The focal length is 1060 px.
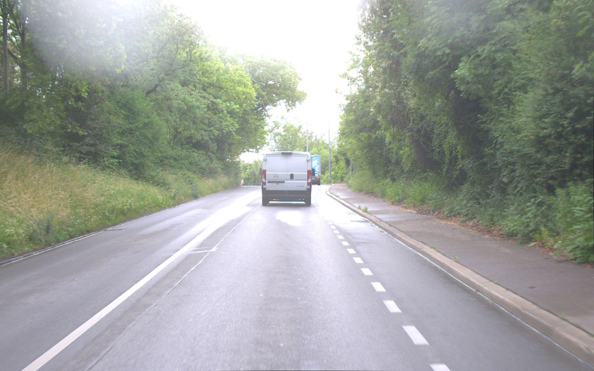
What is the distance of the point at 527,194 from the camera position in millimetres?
22023

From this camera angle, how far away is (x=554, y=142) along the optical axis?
59.4 feet

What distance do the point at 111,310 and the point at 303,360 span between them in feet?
12.4

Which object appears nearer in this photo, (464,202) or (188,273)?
(188,273)

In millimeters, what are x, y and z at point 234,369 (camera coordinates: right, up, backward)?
(-471, -1442, -8199)

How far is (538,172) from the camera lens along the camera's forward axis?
19622 mm

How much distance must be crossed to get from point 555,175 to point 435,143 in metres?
14.1

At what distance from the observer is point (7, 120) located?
38398 mm

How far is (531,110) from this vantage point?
18.7 m

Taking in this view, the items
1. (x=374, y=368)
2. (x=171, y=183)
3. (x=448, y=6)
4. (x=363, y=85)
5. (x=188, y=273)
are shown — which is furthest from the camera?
(x=171, y=183)

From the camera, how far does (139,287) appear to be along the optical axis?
13.9 metres

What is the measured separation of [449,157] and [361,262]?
14.9 m

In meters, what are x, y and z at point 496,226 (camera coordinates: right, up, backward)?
(4.32, -0.95, -22.73)

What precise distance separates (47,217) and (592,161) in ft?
39.8

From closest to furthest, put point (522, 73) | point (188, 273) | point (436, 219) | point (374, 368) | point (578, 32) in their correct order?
point (374, 368) → point (188, 273) → point (578, 32) → point (522, 73) → point (436, 219)

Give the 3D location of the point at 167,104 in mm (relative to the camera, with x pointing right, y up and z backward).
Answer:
(-6845, 4095, -56970)

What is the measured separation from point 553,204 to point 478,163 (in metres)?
6.97

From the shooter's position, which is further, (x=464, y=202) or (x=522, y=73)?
(x=464, y=202)

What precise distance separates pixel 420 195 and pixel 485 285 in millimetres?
23552

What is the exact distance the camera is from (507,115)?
21371 mm

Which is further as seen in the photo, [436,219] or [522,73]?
[436,219]

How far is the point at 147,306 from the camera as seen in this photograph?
11858 mm

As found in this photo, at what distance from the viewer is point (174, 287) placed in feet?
44.9
